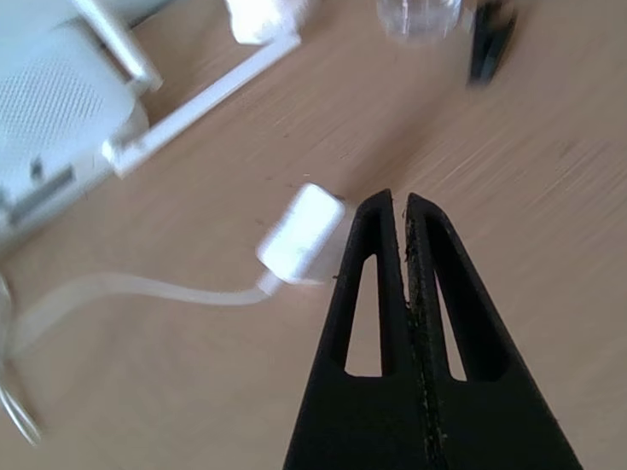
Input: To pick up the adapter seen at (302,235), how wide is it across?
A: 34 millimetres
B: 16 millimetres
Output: A
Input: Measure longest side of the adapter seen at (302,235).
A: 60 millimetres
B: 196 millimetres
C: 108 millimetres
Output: A
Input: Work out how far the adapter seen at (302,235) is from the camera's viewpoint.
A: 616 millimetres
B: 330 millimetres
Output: B
